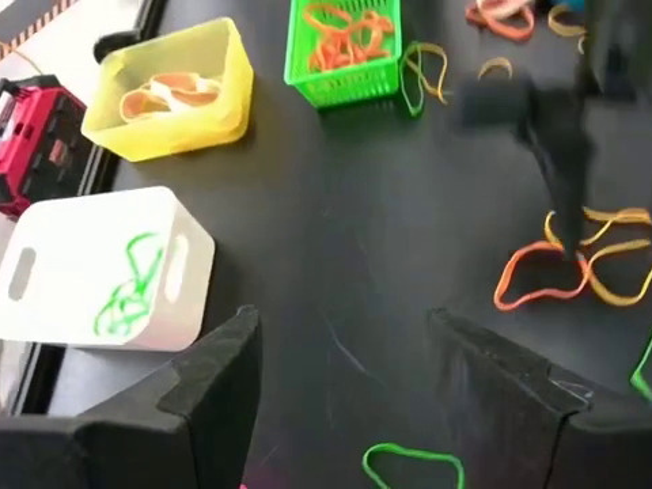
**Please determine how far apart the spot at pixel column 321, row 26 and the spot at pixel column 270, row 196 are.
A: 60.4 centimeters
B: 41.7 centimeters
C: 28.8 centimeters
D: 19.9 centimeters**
D

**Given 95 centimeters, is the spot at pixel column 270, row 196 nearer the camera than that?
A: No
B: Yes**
B

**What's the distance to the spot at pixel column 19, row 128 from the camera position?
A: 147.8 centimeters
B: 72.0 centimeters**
A

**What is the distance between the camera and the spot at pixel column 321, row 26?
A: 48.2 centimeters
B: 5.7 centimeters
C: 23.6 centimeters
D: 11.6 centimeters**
A

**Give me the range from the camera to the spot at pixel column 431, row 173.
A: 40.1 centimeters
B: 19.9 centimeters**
A

